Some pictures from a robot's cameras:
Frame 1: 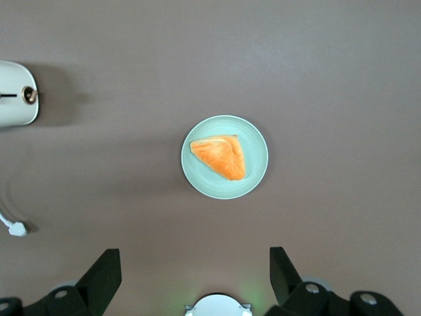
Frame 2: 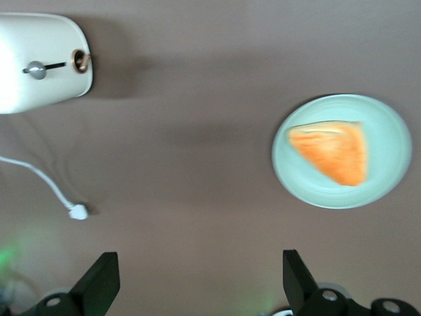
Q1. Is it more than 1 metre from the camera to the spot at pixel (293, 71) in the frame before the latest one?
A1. No.

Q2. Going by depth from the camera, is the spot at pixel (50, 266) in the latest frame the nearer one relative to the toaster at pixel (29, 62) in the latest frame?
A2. No.

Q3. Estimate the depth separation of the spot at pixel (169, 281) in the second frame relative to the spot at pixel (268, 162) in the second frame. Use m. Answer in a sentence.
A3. Seen from the camera, the spot at pixel (169, 281) in the second frame lies further off than the spot at pixel (268, 162) in the second frame by about 0.210 metres.

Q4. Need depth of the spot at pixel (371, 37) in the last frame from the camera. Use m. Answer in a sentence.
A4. The spot at pixel (371, 37) in the last frame lies at roughly 0.376 metres from the camera.

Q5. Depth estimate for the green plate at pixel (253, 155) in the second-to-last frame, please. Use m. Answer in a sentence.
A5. Seen from the camera, the green plate at pixel (253, 155) in the second-to-last frame lies at a depth of 0.596 metres.

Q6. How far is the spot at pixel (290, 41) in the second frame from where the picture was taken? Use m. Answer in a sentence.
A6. Seen from the camera, the spot at pixel (290, 41) in the second frame lies at a depth of 0.406 metres.

